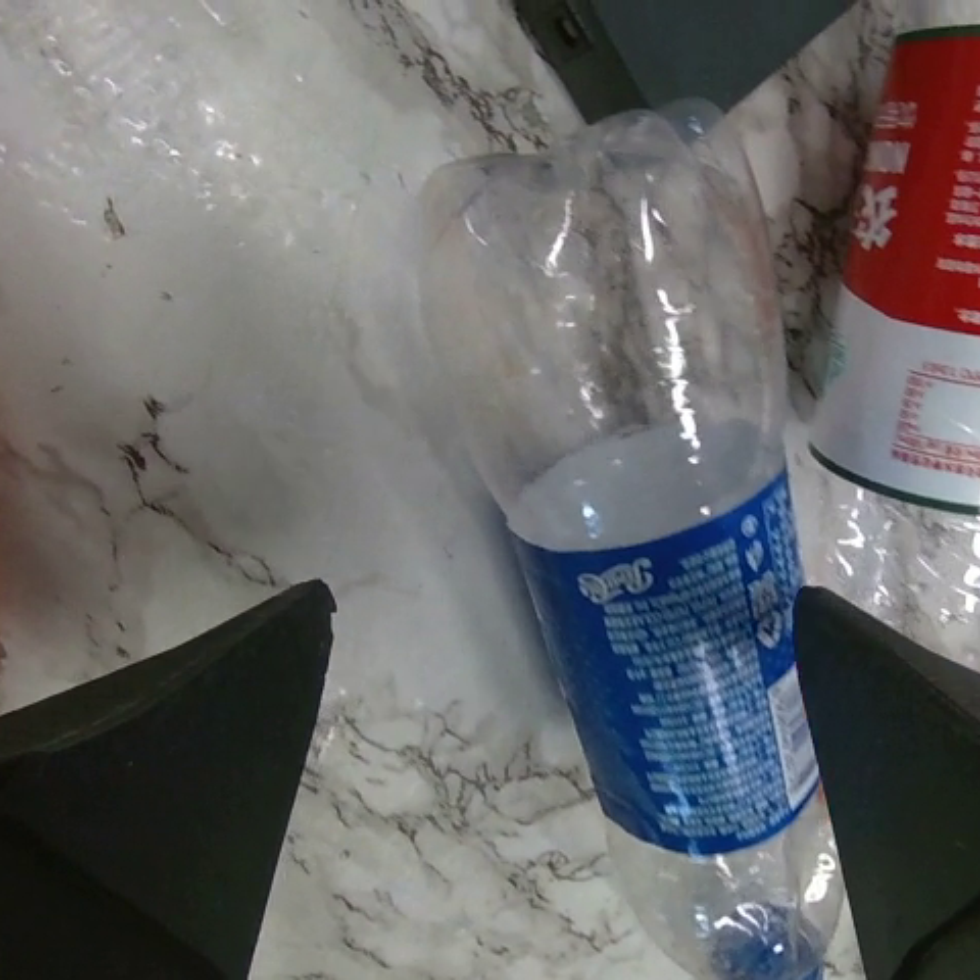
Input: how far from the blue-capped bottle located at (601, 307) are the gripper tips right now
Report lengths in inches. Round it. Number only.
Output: 2
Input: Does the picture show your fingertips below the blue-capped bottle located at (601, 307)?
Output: yes
